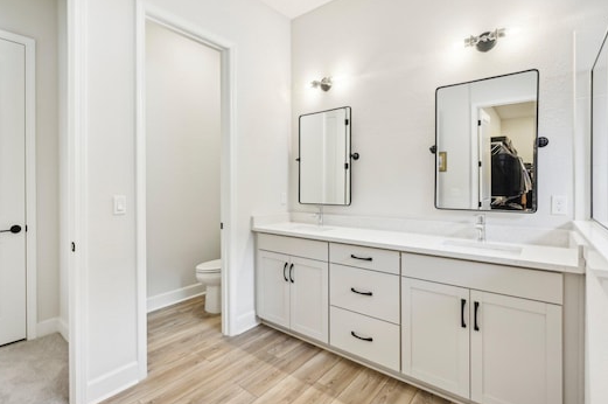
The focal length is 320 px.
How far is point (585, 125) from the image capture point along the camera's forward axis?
179cm

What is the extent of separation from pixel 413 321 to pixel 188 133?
9.06ft

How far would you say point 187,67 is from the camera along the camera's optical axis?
3.24m

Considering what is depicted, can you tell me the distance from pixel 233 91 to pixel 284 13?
106cm

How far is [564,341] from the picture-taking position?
58.5 inches

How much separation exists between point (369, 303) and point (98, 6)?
2.35 m

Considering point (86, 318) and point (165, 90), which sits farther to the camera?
point (165, 90)

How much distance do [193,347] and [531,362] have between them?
205cm

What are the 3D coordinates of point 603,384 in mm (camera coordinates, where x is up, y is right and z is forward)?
(-589, 966, 1109)

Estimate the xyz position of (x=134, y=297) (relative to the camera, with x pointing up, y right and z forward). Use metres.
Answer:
(-0.57, -1.03, 1.88)

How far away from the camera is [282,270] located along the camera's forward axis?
2.51 metres

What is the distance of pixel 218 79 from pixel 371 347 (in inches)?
124

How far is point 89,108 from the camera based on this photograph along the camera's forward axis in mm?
1626

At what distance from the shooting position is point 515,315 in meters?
1.58

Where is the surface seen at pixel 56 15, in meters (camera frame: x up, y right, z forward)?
(1.56, -2.08, 2.46)

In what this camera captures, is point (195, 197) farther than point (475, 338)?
Yes

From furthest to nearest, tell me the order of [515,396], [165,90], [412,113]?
[165,90] > [412,113] > [515,396]

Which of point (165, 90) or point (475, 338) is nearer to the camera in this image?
point (475, 338)

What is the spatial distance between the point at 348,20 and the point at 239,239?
2.07 metres

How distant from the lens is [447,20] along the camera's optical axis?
2.20m

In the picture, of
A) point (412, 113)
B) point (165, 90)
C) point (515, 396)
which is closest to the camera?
point (515, 396)

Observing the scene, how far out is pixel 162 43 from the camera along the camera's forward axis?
3004 mm

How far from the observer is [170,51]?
308 cm
